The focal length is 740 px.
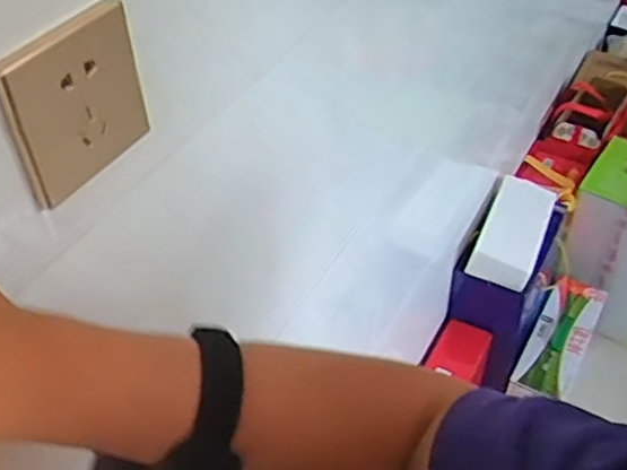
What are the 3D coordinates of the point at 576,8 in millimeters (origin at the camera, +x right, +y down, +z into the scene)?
(710, -611, 1978)

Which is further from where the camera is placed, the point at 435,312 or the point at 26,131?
the point at 435,312

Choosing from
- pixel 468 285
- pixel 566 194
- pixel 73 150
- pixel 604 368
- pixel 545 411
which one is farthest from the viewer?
pixel 604 368

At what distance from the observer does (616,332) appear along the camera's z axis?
174.4 centimetres

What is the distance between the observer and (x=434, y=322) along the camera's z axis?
1525mm

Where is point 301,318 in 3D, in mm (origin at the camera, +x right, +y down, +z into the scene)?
(-26, 176, 1566)

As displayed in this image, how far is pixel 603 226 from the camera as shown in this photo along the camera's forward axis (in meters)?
1.577

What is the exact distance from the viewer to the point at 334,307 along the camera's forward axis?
5.071 ft

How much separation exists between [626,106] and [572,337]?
1.739ft

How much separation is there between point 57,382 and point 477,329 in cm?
122.5

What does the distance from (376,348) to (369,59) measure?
63.0 centimetres

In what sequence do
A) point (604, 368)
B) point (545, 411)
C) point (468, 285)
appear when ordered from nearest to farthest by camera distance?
point (545, 411) → point (468, 285) → point (604, 368)

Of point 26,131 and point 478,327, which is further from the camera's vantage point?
point 478,327

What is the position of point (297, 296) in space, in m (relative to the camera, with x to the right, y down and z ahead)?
(-0.033, 0.128, 1.539)

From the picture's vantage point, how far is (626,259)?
5.397ft

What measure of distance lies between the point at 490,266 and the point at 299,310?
0.422 meters

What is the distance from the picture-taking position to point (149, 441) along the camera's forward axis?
0.340 metres

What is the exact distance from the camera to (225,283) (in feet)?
5.041

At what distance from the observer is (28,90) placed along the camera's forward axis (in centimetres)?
36.0

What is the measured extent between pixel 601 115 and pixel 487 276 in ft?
1.972

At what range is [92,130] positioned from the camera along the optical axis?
0.408m

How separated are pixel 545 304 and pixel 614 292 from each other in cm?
24.0

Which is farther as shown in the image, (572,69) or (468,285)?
(572,69)
